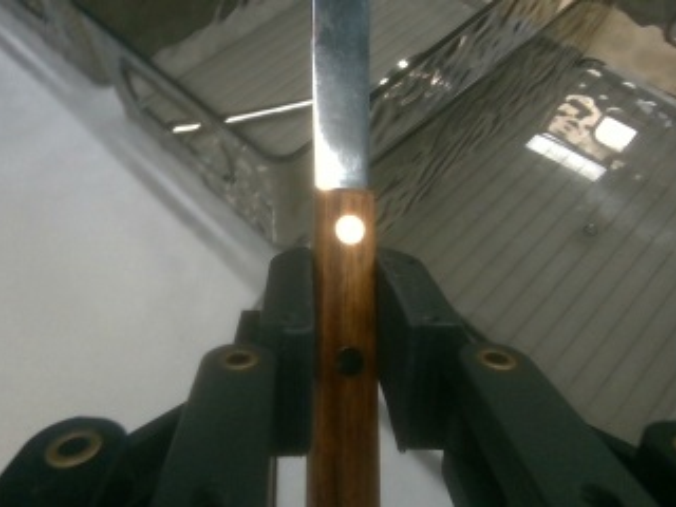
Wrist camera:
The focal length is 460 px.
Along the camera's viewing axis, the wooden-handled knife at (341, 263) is 0.09 m out.
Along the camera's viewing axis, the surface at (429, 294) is 0.08 m out.
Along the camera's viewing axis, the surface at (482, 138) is 0.26 m out.
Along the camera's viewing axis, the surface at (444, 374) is 0.07 m out.
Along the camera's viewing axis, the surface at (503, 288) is 0.23 m out.
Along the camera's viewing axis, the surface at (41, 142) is 0.26 m out.
